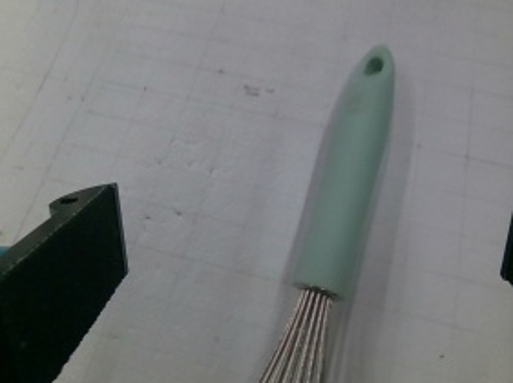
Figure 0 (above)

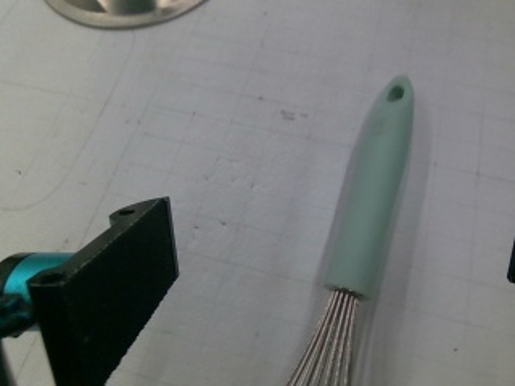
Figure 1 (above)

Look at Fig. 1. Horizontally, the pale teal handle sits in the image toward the right.
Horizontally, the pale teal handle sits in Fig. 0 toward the right.
